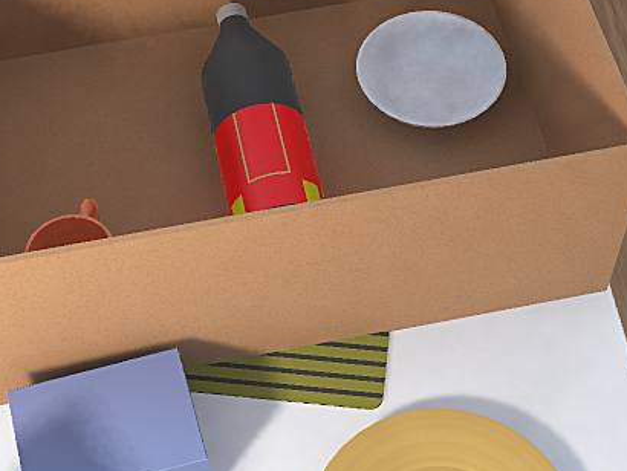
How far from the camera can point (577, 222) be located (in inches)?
46.63

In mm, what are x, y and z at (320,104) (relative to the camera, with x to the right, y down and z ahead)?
(7, -131, 1415)

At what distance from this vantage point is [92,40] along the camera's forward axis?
1.455m

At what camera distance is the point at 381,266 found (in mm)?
1178

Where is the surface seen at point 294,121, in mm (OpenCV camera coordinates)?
(-18, -106, 1309)

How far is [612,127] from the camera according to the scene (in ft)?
3.867

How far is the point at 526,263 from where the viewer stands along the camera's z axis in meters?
1.224

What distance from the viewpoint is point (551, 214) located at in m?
1.166

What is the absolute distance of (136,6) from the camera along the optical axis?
142.8 cm

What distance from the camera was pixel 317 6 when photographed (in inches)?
58.45

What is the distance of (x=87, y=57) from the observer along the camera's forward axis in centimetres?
145.2
